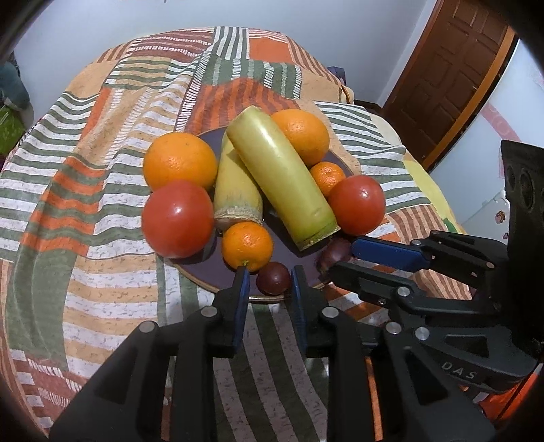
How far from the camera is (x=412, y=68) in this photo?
1231 millimetres

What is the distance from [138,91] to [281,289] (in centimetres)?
37.2

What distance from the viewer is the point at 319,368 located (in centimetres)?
11.4

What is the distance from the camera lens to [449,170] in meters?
0.874

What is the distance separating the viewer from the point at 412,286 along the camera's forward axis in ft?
0.287

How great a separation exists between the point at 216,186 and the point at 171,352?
12.3 cm

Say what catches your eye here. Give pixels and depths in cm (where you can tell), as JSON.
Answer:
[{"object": "dark purple plate", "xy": [203, 269], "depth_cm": 13.5}, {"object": "brown door", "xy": [452, 78]}, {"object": "small dark red fruit", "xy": [273, 278], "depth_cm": 12.5}]

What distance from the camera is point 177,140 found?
0.459 ft

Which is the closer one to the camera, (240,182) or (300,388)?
(300,388)

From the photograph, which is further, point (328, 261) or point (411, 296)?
point (328, 261)

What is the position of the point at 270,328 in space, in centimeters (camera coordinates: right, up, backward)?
(-0.1, -7.3, -12.6)

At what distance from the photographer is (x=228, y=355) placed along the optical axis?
66mm

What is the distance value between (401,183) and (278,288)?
244mm

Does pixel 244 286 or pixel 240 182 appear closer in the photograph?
pixel 244 286

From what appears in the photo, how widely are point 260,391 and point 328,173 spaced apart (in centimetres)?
17.5

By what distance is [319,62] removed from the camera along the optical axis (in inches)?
18.69

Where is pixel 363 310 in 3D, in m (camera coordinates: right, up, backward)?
(0.072, -0.072, -0.144)

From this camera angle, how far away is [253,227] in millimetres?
132
